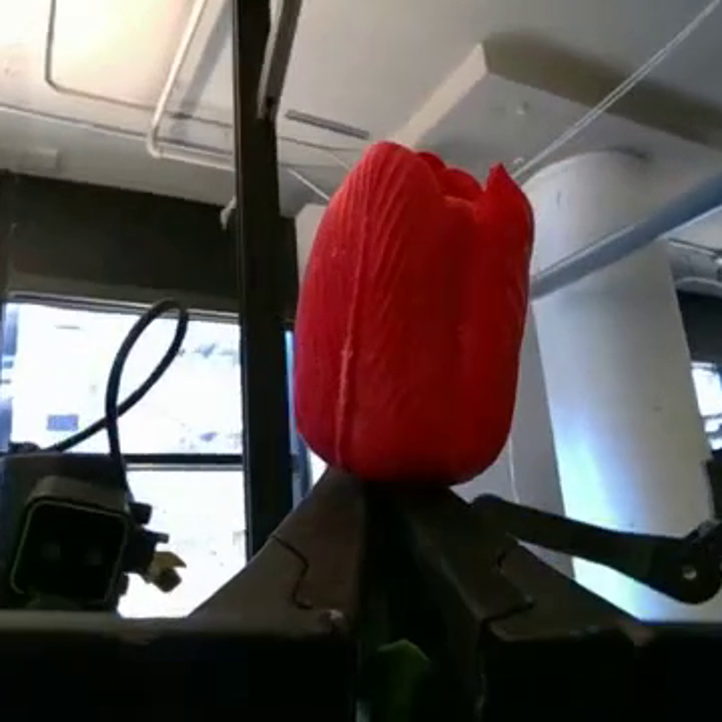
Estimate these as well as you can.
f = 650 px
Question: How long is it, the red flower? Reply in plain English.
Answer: Probably 1.9 in.

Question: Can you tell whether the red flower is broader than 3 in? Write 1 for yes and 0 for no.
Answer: 0

